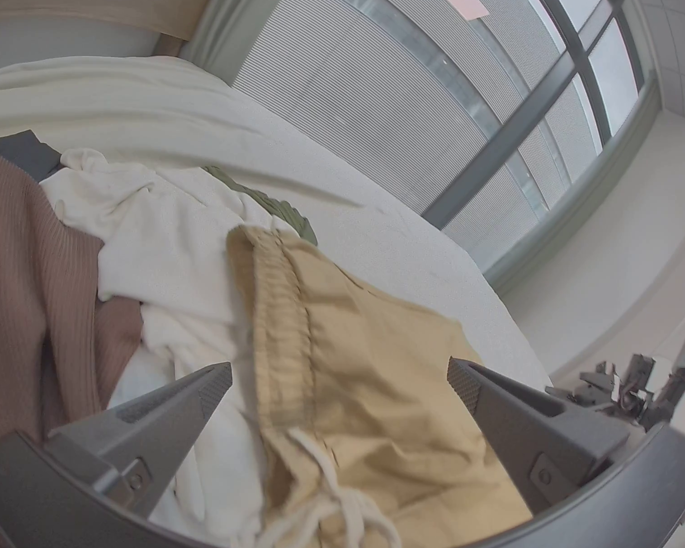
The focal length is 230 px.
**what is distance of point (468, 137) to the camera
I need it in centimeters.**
Depth: 113.0 cm.

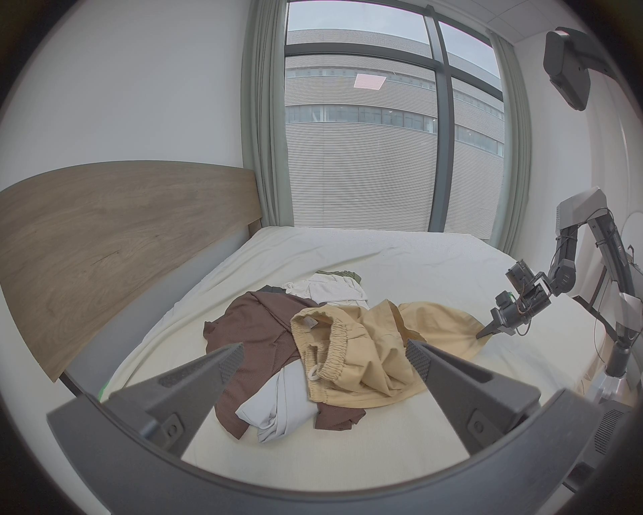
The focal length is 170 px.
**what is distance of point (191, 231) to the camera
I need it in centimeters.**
Depth: 60.4 cm.

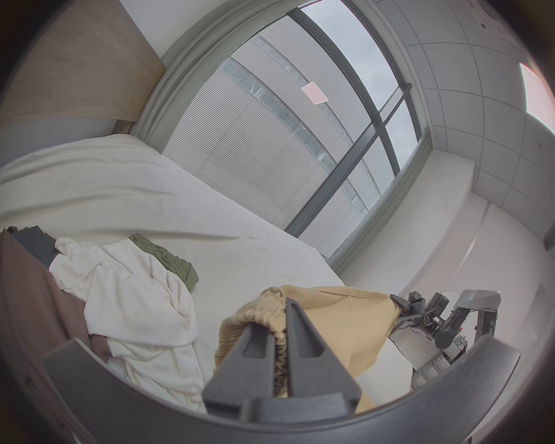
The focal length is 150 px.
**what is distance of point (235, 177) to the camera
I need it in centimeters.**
Depth: 114.8 cm.

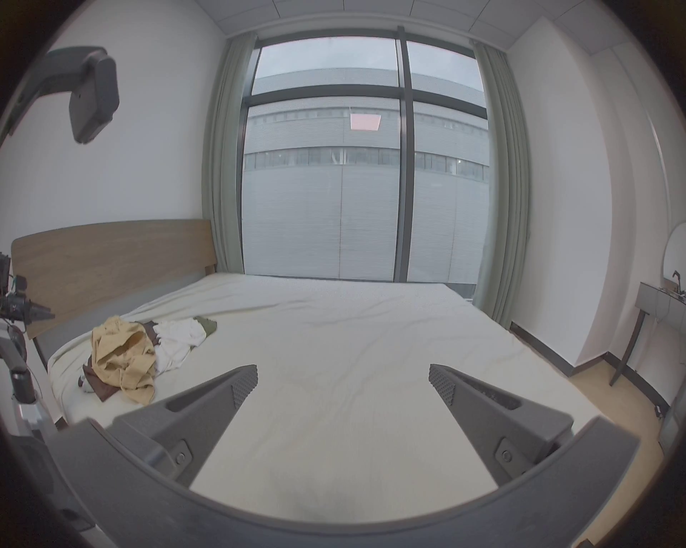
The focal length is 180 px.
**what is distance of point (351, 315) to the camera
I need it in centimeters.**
Depth: 84.4 cm.

